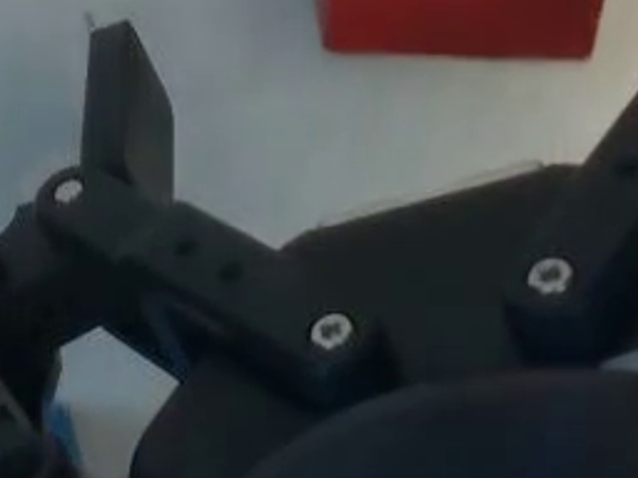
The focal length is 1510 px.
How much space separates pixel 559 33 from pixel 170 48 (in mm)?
92

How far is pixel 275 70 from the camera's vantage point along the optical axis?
13.05 inches

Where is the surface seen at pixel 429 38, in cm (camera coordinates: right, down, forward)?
(2.0, -3.6, 27.2)

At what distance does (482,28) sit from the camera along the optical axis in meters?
0.27

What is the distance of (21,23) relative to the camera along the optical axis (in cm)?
31.9

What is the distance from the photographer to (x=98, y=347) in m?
0.38

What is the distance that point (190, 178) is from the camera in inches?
13.67

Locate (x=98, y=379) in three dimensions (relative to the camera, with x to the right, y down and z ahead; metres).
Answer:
(-0.056, 0.036, 0.384)

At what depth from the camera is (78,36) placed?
1.058 ft

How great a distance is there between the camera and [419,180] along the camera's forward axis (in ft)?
1.16

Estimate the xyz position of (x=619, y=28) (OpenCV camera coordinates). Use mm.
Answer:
(64, -45, 331)

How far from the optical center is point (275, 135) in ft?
1.12

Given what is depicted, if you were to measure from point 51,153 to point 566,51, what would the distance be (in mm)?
124

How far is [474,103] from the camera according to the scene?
0.34m

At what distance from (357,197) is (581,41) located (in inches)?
3.63
